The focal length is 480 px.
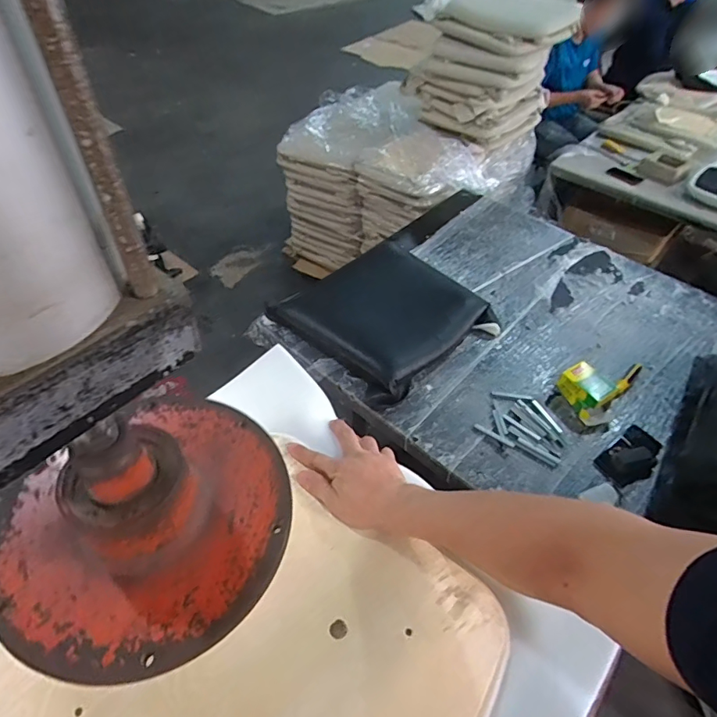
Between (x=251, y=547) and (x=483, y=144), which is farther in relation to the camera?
(x=483, y=144)

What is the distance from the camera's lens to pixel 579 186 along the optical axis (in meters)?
2.269

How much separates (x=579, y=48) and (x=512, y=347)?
1834mm

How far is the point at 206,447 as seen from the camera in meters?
0.271

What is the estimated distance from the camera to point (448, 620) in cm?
52.1

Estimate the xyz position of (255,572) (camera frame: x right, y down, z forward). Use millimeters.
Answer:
(-49, 103, 229)

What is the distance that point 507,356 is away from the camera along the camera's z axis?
4.239ft

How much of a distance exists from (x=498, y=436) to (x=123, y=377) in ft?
3.533

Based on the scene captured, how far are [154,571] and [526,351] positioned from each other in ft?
4.004

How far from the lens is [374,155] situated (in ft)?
6.540

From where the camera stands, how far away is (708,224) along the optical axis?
6.610 ft

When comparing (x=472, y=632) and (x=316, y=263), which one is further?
(x=316, y=263)

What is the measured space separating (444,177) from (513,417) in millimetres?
1098

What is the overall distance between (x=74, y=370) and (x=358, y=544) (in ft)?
1.625

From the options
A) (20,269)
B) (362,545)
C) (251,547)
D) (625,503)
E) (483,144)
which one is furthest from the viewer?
(483,144)

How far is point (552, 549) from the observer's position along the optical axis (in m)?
0.405

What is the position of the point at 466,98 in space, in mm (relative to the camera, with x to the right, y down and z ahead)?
(427, -1024, 1887)

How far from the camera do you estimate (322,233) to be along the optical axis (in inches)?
93.43

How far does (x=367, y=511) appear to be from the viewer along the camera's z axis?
562mm

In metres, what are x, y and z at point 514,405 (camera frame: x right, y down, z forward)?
(0.385, 0.117, 1.180)

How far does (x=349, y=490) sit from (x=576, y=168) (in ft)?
7.332

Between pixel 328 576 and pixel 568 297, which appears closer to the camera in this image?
pixel 328 576

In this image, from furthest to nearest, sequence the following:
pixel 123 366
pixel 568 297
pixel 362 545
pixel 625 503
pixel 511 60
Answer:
1. pixel 511 60
2. pixel 568 297
3. pixel 625 503
4. pixel 362 545
5. pixel 123 366
